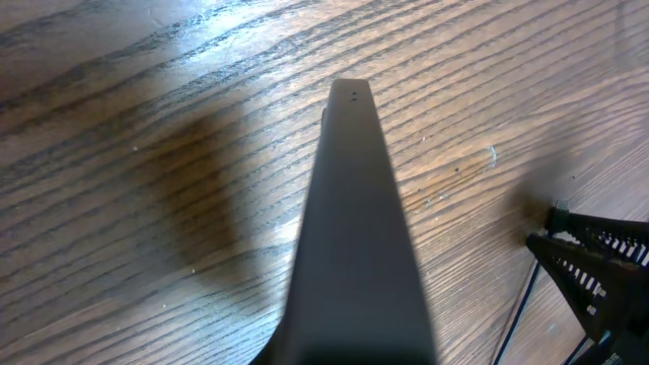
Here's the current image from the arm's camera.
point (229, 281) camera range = 15.5cm.
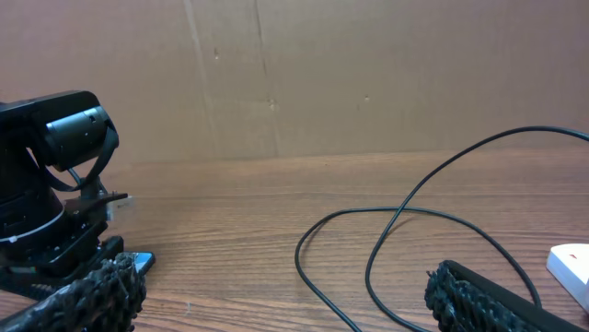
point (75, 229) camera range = 29.9cm.
